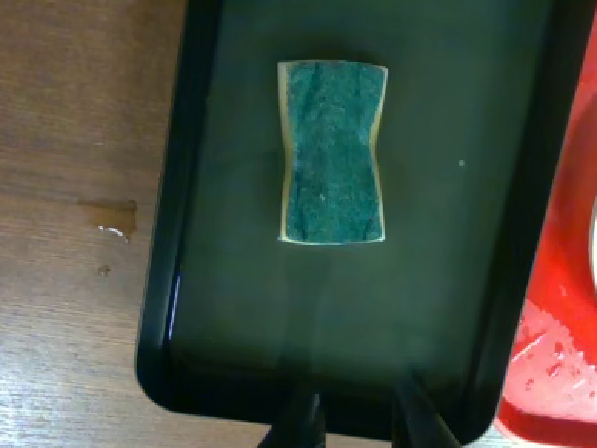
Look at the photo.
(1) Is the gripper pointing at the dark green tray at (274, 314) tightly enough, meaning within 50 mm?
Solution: No
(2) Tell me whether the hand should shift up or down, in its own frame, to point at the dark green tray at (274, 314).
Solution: You'd move down.
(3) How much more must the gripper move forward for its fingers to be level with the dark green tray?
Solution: 163 mm ahead.
